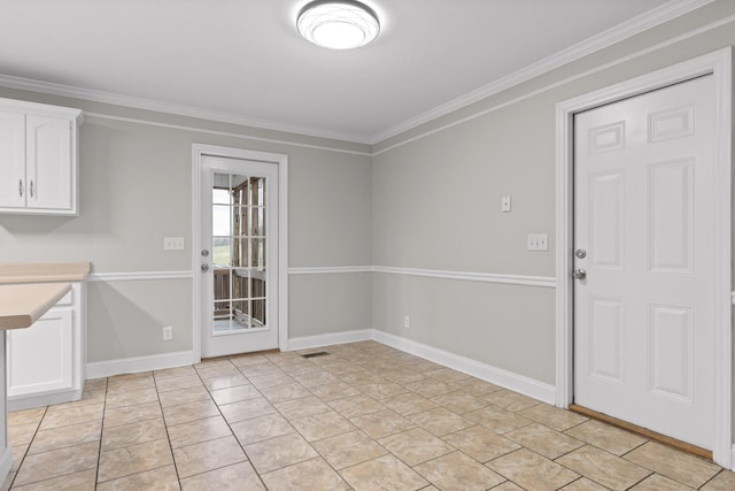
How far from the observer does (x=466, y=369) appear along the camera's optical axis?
3.61m

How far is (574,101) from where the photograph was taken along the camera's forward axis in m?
2.76

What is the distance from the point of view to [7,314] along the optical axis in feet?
4.22

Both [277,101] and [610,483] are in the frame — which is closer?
[610,483]

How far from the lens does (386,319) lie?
185 inches

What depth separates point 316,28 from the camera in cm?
237

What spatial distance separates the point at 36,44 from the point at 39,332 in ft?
6.19

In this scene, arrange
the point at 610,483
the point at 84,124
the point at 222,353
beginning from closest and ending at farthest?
the point at 610,483 < the point at 84,124 < the point at 222,353

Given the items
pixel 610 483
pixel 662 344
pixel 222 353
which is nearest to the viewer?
pixel 610 483

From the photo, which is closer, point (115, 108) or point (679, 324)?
point (679, 324)

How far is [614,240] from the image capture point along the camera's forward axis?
2.60 m

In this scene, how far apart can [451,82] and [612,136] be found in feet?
4.10

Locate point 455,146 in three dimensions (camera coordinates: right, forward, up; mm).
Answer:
(780, 3754, 877)

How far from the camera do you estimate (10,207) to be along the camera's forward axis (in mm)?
3004

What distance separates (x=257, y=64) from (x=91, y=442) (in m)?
2.58

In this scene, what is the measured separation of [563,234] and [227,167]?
10.0 feet

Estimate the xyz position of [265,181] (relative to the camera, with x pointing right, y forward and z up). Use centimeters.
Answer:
(-105, 437, 67)

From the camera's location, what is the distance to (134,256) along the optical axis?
367 centimetres

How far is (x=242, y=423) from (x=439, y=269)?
7.06 feet

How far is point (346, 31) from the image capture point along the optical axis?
2381 millimetres

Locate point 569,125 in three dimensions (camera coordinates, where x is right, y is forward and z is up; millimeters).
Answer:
(1344, 2818, 796)

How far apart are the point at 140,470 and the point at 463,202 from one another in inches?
115
